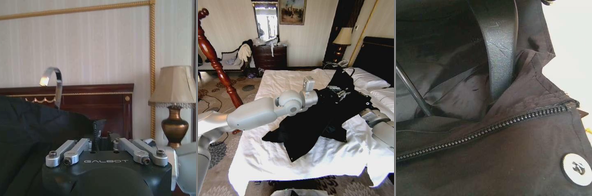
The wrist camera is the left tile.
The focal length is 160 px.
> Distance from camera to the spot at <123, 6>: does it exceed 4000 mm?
No.
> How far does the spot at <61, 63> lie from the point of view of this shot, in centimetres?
171.1 cm.
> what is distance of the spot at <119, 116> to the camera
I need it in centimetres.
Somewhere near 161.4 cm.
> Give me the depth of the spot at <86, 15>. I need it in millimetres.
Around 1661 mm.
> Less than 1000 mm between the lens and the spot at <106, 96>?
No.
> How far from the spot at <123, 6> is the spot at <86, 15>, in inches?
The distance is about 15.1 in.
